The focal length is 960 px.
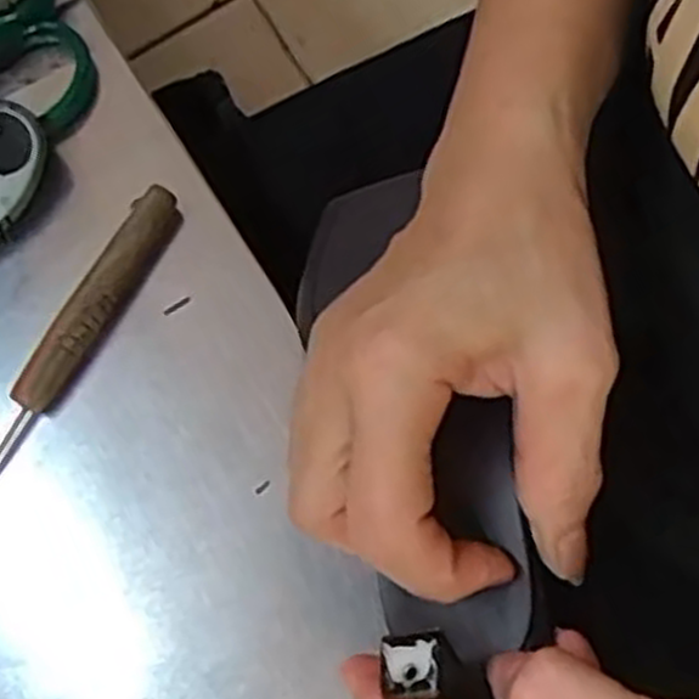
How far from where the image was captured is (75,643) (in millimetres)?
354

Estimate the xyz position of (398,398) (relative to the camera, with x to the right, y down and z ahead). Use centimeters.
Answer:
(1.2, 1.2, 24.2)

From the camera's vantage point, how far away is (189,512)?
367 mm

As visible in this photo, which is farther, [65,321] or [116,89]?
[116,89]

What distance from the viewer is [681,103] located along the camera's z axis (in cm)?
25.6

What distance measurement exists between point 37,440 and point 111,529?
1.83 inches

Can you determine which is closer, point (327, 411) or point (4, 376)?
point (327, 411)

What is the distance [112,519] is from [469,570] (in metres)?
0.17

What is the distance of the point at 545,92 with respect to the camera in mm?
280

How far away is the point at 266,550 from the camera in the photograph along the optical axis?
1.190ft

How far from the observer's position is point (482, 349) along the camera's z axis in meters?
0.25

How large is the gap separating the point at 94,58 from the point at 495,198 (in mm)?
229

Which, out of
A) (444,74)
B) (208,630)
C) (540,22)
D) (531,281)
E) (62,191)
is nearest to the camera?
(531,281)

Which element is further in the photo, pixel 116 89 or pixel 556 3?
pixel 116 89

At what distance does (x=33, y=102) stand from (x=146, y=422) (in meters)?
0.15

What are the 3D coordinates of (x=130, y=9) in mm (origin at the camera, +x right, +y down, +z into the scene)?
(-293, -453, 1299)

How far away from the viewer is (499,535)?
0.891ft

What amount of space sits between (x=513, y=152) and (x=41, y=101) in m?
0.24

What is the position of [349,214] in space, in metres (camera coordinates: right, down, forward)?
(0.000, -0.054, 0.387)

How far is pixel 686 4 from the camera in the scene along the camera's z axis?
0.815ft

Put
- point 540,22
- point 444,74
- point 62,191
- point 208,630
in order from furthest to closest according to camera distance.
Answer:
1. point 444,74
2. point 62,191
3. point 208,630
4. point 540,22

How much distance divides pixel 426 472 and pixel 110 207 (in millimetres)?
219

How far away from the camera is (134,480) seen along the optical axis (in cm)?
37.0
